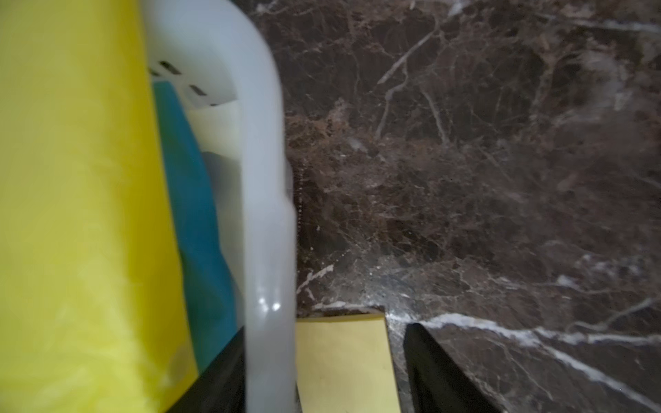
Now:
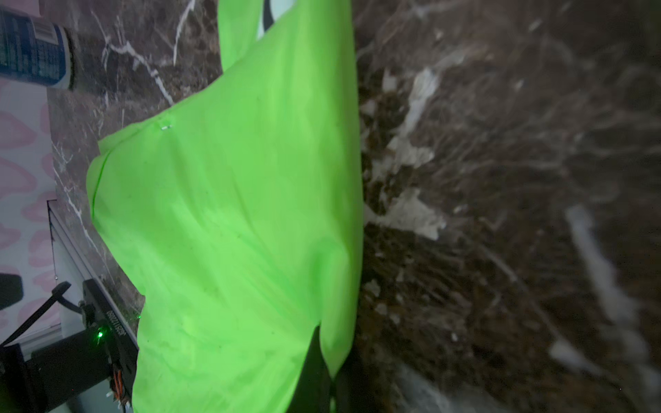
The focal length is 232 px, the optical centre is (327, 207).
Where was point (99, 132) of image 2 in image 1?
out of view
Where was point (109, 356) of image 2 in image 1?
out of view
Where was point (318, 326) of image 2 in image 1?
moved
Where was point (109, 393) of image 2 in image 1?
out of view
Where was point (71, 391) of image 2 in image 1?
out of view
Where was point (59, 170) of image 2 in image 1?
out of view
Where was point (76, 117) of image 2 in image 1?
out of view
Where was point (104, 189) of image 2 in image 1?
out of view
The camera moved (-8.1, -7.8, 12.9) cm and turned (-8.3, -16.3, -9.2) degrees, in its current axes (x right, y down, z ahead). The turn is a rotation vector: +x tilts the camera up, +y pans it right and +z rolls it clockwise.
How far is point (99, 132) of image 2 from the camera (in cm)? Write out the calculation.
Same point in image 1: out of view, so can't triangulate
Depth by eye ≈ 25.3 cm
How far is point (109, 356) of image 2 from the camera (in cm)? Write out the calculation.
Same point in image 1: out of view, so can't triangulate
Depth by eye ≈ 28.4 cm
